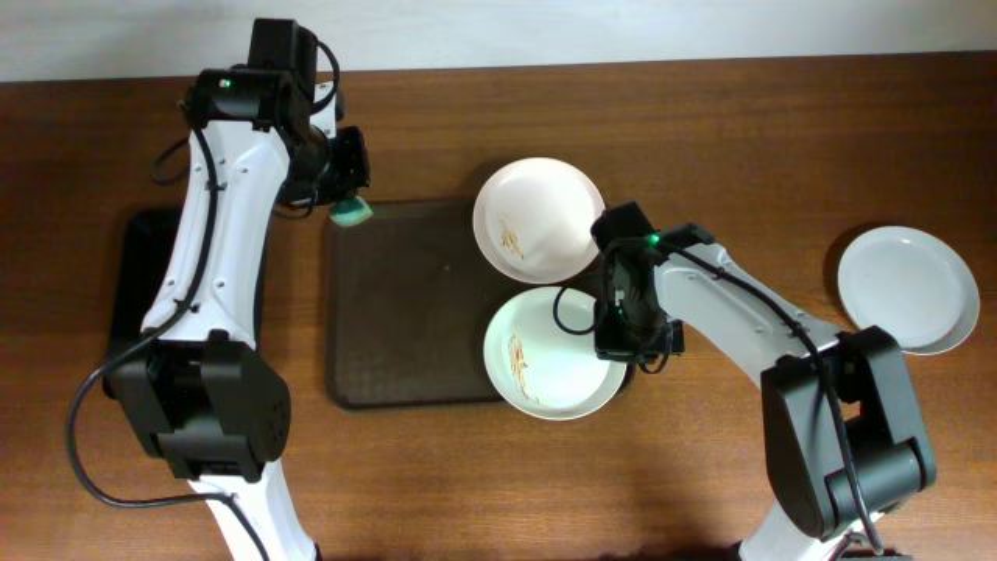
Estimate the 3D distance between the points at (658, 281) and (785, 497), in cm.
21.2
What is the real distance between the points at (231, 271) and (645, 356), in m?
0.49
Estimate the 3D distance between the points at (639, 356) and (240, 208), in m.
0.47
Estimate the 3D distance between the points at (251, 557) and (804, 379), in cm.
47.5
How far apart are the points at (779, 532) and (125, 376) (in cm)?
51.7
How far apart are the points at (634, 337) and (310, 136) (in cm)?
39.8
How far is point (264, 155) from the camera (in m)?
0.54
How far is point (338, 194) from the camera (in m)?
0.75
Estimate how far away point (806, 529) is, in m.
0.49
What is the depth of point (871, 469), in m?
0.47
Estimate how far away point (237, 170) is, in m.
0.53
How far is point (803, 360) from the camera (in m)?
0.48
